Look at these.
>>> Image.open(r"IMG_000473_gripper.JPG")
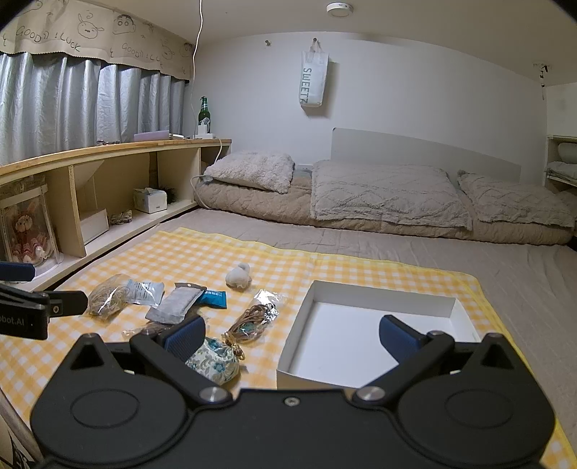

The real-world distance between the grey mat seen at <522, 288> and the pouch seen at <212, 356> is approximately 84.5cm.
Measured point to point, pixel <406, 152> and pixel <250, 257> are 101.4cm apart.
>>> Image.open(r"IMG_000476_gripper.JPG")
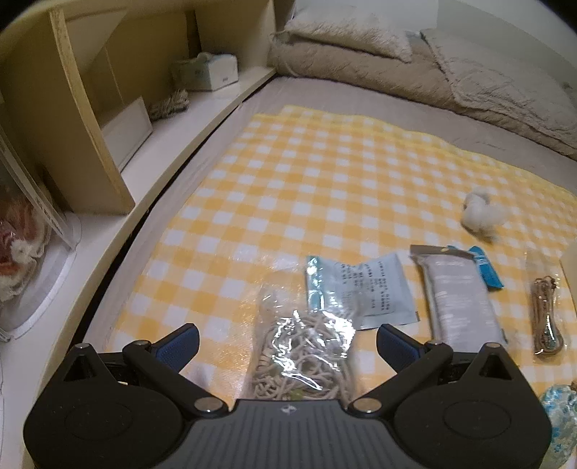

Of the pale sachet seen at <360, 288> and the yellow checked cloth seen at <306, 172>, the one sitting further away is the yellow checked cloth.
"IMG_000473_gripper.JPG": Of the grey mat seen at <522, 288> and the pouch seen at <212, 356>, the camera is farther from the grey mat.
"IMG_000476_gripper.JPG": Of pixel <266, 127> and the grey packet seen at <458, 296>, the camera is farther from pixel <266, 127>.
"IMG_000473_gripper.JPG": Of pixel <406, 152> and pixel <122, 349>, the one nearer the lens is pixel <122, 349>.
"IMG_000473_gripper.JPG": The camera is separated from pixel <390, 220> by 101.4cm.
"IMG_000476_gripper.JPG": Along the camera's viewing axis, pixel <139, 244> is 26.3cm out.
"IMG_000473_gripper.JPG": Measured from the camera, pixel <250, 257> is 75.6cm away.
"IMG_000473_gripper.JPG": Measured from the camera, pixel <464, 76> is 101.5cm away.
